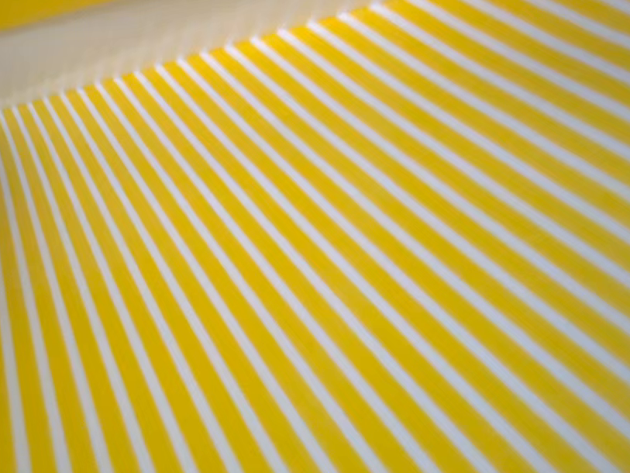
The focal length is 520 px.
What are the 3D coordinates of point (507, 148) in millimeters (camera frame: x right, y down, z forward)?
(36, -15, 108)

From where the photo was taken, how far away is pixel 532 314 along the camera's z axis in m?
0.096

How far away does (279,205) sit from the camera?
115 mm

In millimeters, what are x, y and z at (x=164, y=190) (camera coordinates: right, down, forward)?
(-37, -10, 124)

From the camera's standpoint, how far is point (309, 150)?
0.385 feet

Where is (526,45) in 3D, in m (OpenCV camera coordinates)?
(0.040, -0.034, 0.114)

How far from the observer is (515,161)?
10.7cm

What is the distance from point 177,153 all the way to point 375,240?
0.053 metres

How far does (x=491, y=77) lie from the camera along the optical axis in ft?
0.373

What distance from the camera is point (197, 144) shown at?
126 mm

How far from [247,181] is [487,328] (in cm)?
5.8

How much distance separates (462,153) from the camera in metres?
0.109

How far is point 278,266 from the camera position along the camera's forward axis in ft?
0.360

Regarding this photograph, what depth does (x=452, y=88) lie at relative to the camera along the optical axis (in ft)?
0.376
